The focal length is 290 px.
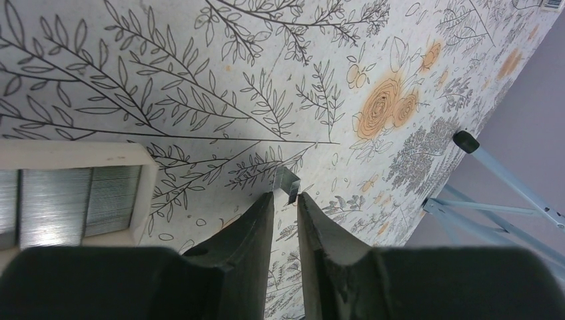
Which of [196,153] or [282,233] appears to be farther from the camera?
[282,233]

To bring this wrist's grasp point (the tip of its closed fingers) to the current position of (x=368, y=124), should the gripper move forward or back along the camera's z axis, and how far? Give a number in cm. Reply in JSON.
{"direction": "forward", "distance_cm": 3.6}

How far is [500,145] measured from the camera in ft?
1.628

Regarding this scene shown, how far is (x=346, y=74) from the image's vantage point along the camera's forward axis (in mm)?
141

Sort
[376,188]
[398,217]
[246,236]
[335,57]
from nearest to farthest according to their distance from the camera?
[246,236] < [335,57] < [376,188] < [398,217]

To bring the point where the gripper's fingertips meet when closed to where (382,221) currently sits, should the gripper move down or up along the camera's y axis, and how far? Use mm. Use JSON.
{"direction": "down", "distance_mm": 50}

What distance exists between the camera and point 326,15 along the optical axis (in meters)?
0.112

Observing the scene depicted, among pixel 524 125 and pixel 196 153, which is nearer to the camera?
pixel 196 153

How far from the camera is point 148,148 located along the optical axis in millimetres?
91

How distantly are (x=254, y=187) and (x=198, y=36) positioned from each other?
0.245ft

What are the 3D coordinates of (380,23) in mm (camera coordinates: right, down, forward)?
(46, -68, 139)

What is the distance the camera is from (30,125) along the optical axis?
0.068 meters

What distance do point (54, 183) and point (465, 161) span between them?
22.62 inches

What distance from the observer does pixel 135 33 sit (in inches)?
2.86

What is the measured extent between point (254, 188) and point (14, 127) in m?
0.089

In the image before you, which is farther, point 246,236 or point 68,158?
point 246,236

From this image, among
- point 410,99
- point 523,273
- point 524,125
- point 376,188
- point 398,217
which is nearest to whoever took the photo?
point 523,273

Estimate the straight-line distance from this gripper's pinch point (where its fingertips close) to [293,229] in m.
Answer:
0.050

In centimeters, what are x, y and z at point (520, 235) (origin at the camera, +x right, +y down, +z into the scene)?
(36.6, 11.3, 44.4)

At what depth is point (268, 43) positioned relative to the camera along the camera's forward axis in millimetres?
102

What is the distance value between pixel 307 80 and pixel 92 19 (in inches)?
3.16

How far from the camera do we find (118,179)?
8.0 cm

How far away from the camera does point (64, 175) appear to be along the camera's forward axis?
0.067 metres

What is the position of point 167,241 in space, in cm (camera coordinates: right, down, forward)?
(-4.8, 3.2, 11.8)

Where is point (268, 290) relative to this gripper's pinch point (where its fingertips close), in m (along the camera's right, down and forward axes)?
(-0.012, 0.077, 0.065)

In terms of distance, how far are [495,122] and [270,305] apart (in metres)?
0.498

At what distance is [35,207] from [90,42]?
0.134ft
